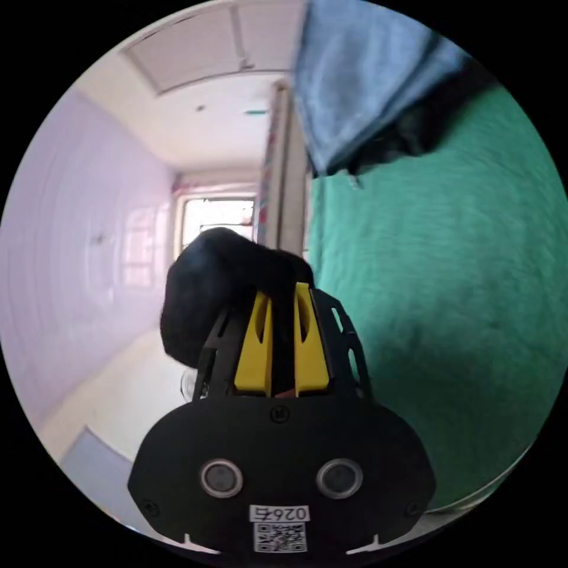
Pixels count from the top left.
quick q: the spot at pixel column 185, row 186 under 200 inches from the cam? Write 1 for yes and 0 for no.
1
